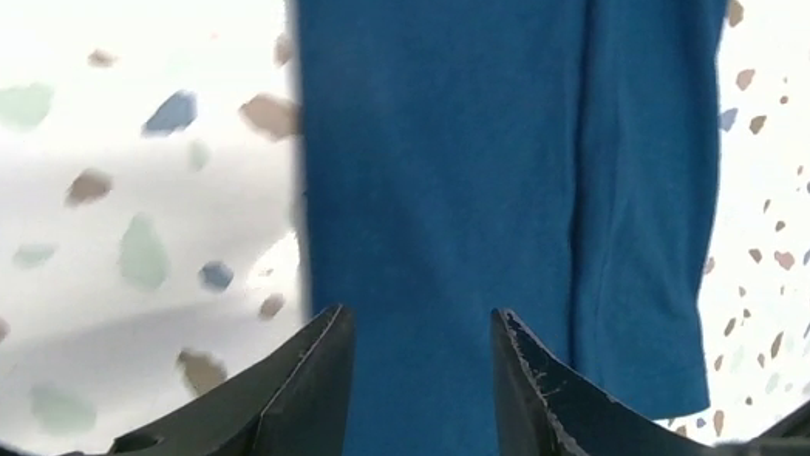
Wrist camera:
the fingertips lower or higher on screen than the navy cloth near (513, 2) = lower
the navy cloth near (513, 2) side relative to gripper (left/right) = right
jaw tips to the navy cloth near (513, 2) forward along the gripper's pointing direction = 13 cm
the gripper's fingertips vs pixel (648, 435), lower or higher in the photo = higher
